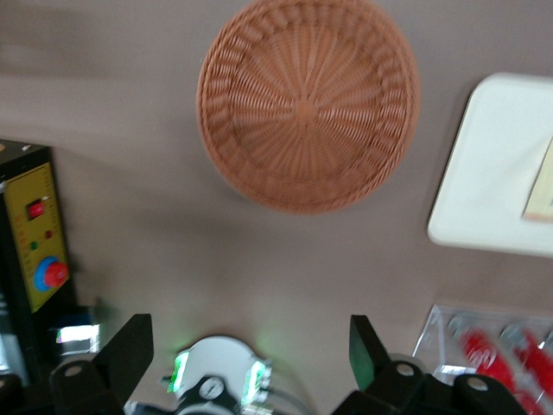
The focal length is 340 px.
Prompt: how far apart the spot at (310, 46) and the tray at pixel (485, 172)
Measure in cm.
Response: 33.2

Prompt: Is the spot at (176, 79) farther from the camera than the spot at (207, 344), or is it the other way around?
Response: spot at (207, 344)

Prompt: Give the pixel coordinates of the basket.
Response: (307, 104)

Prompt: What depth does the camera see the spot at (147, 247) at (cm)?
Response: 61.4

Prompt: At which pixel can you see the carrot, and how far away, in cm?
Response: no carrot in view

